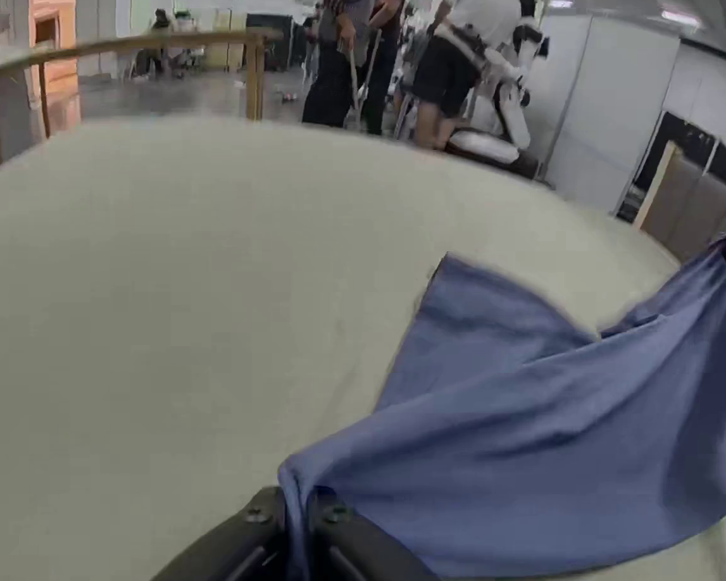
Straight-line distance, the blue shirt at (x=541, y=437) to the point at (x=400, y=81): 2.76 m.
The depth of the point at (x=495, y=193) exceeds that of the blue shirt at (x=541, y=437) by 0.61 m.
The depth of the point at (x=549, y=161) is 3.13 m.
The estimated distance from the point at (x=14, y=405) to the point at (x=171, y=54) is 6.40 m.
